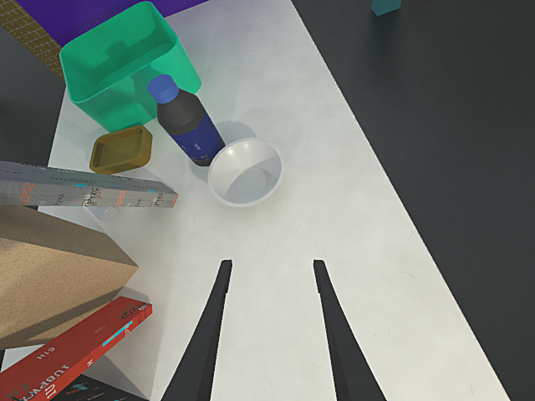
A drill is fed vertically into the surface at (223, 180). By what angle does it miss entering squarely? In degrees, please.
47 deg
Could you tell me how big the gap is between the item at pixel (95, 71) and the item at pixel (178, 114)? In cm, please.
10.5 centimetres
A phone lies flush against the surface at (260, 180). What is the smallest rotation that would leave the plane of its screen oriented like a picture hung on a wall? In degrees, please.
89 deg
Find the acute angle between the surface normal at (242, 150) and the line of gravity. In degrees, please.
50 deg
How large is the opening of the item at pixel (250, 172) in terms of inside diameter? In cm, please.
9.3 centimetres
